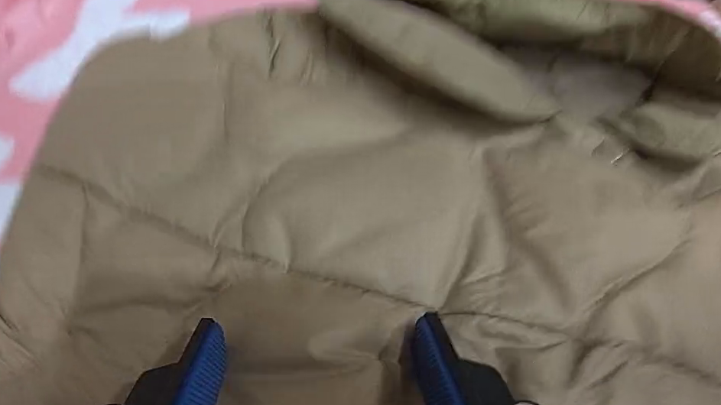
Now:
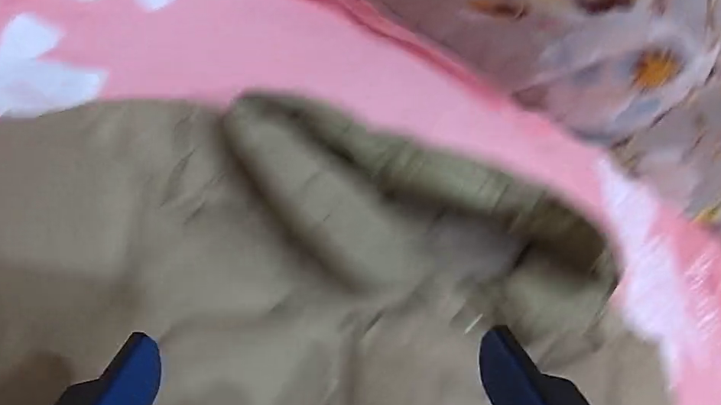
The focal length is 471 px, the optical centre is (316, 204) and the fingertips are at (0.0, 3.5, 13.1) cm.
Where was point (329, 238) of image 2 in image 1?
[436, 74]
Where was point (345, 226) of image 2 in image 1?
[451, 62]
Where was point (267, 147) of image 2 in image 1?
[355, 12]
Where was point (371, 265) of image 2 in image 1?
[487, 94]
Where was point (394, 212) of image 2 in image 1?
[504, 58]
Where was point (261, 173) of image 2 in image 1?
[355, 38]
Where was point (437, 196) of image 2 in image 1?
[541, 28]
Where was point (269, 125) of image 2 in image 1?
out of view
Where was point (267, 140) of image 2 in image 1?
[353, 8]
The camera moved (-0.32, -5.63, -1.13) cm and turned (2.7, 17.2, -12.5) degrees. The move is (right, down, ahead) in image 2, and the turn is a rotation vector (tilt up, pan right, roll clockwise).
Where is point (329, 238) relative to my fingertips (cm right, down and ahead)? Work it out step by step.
In image 1: (436, 74)
Lens distortion: small
With the camera's turn undone = (436, 74) rotated by (-2.7, -17.2, 12.5) degrees = (314, 114)
Parallax in y = 114 - 238 = -124 px
Pixels from centre = 114 - 204 = -90 px
Depth = (focal length * move down - pixels from centre * move ahead) / parallax = (471 * (-5.63) - (-90) * (-1.13)) / (-124) = (-2651.73 - 101.7) / (-124) = -2753.43 / (-124) = 22.2 cm
Right of the camera = (x - centre x) * depth / focal length = (329 - 316) * 22.2 / 471 = 0.6 cm
Down from the camera = (y - centre y) * depth / focal length = (238 - 204) * 22.2 / 471 = 1.6 cm
Offset = (right, down, depth) - fingertips = (0.6, 1.6, 22.2) - (0.0, 3.5, 13.1) = (0.6, -1.9, 9.1) cm
If I closed now, would that point be between the fingertips? no
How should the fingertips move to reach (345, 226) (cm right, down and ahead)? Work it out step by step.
In image 1: (451, 62)
Lens distortion: small
With the camera's turn undone = (451, 62) rotated by (-2.7, -17.2, 12.5) degrees = (330, 107)
Parallax in y = 107 - 226 = -119 px
Pixels from centre = 107 - 204 = -97 px
Depth = (focal length * move down - pixels from centre * move ahead) / parallax = (471 * (-5.63) - (-97) * (-1.13)) / (-119) = (-2651.73 - 109.61) / (-119) = -2761.34 / (-119) = 23.2 cm
Right of the camera = (x - centre x) * depth / focal length = (345 - 316) * 23.2 / 471 = 1.4 cm
Down from the camera = (y - centre y) * depth / focal length = (226 - 204) * 23.2 / 471 = 1.1 cm
Offset = (right, down, depth) - fingertips = (1.4, 1.1, 23.2) - (0.0, 3.5, 13.1) = (1.4, -2.4, 10.1) cm
If I closed now, would that point be between the fingertips? no
